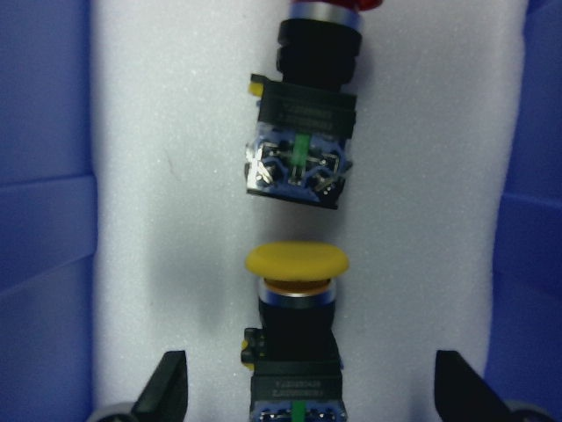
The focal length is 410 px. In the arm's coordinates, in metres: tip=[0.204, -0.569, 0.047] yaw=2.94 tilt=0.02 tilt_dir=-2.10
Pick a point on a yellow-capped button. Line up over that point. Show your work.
Yellow-capped button: pixel (284, 261)
Going straight down, the gripper lands at: (314, 358)
Offset right in the image ≈ -0.011 m
Offset up in the image ≈ 0.041 m
Image right, in the arm's axes = (cos(yaw), sin(yaw)) = (cos(2.94), sin(2.94)) = (-0.980, 0.200)
Image up, in the arm's axes = (-sin(yaw), cos(yaw)) = (-0.200, -0.980)
Move = offset right × image right + offset up × image up = -0.011 × (-0.980, 0.200) + 0.041 × (-0.200, -0.980) = (0.003, -0.042) m
New position = tip + move = (0.204, -0.569) + (0.003, -0.042) = (0.207, -0.611) m
Distance to move = √(0.003² + (-0.042)²) = 0.042 m
Lined up to begin with (within 0.02 m)? 0.042 ≥ 0.02, so no
